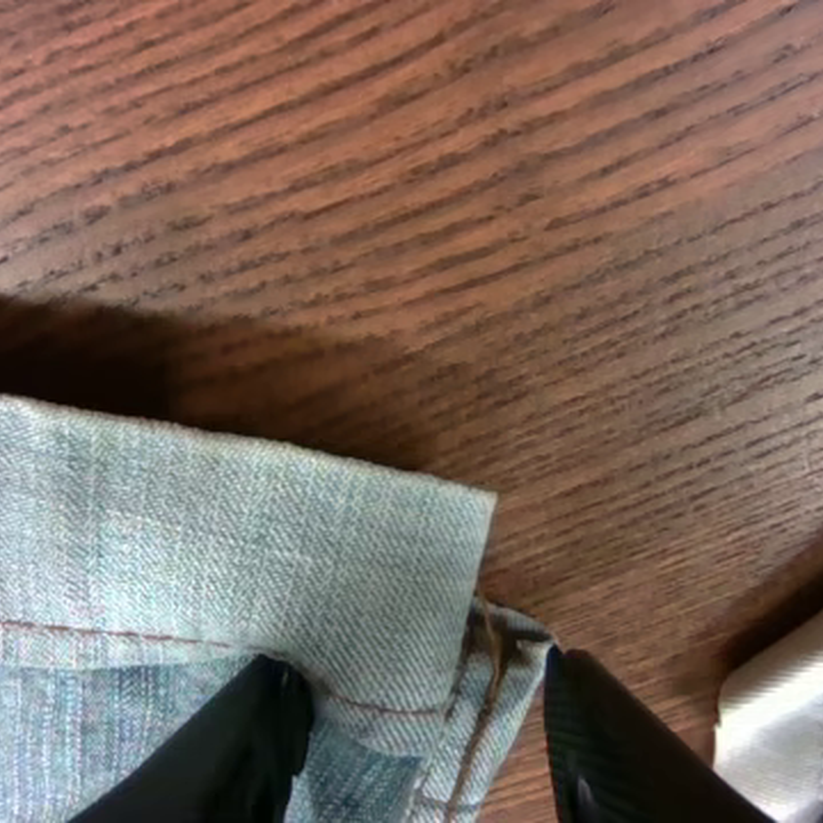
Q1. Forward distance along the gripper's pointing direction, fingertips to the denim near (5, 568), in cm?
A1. 0.7 cm

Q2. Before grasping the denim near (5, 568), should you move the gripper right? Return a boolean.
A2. false

